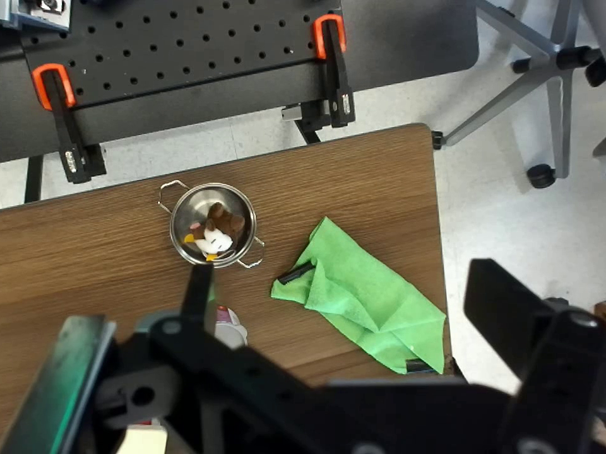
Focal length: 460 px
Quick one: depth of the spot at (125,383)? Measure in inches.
Its depth is about 4.1 in.

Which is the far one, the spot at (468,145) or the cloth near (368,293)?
The spot at (468,145) lies farther out.

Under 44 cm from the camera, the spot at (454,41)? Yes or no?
no

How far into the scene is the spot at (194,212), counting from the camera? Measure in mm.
Close to 553 mm.

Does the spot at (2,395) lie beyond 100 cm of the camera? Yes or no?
no

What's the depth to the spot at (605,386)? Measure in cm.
I'd estimate 10.3 cm.

